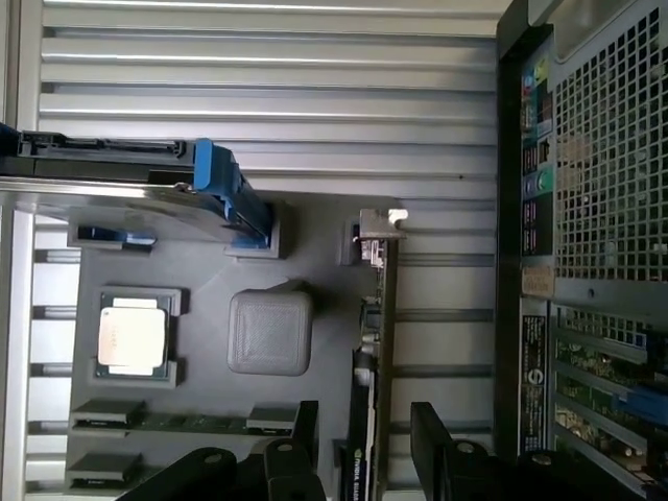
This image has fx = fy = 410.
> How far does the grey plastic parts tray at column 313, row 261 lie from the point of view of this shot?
From the look of it, the grey plastic parts tray at column 313, row 261 is 11.1 inches from the camera.
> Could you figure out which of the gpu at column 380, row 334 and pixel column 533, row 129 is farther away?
Out of the gpu at column 380, row 334 and pixel column 533, row 129, the one further from the camera is pixel column 533, row 129.
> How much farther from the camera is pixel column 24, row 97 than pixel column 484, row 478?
Seen from the camera, pixel column 24, row 97 lies further off than pixel column 484, row 478 by about 8.2 inches.
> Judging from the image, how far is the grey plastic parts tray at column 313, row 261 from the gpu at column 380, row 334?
The straight-line distance between the grey plastic parts tray at column 313, row 261 and the gpu at column 380, row 334 is 3.6 inches.
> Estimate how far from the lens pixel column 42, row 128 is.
Pixel column 42, row 128 sits 11.4 inches from the camera.
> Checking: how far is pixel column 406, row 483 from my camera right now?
The estimated depth of pixel column 406, row 483 from the camera is 11.2 inches.
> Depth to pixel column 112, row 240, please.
The camera is separated from pixel column 112, row 240 by 10.2 inches.
